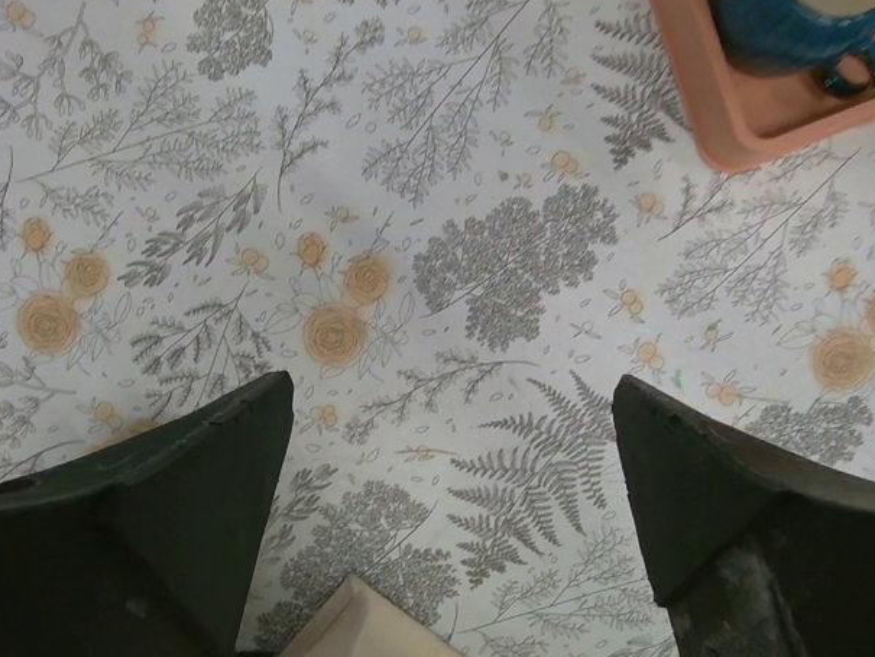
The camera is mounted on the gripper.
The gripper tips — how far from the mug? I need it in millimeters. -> about 260 mm
